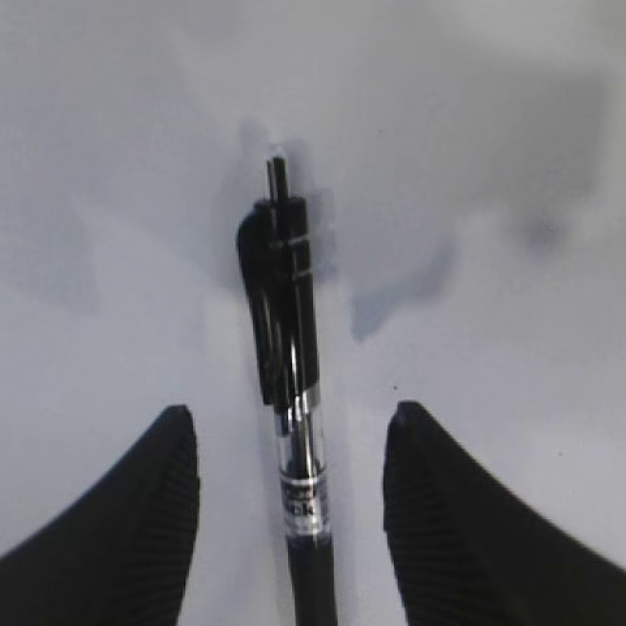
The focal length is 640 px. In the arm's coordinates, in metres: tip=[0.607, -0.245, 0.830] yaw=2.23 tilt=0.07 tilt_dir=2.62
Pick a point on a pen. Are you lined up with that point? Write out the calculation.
Pen: at (290, 391)
Going straight down, the gripper lands at: (278, 359)
Error right in the picture ~ 0.002 m
Error up in the picture ~ -0.008 m
Picture right, in the arm's axes = (cos(yaw), sin(yaw)) = (cos(2.23), sin(2.23)) = (-0.612, 0.790)
Picture up, in the arm's axes = (-sin(yaw), cos(yaw)) = (-0.790, -0.612)
Move = error right * picture right + error up * picture up = 0.002 * (-0.612, 0.790) + (-0.008) * (-0.790, -0.612) = (0.005, 0.006) m
New position = tip + move = (0.607, -0.245) + (0.005, 0.006) = (0.612, -0.239) m
Length of the move = sqrt(0.005**2 + 0.006**2) = 0.008 m
Lined up (within 0.02 m)? 0.008 < 0.02, so yes
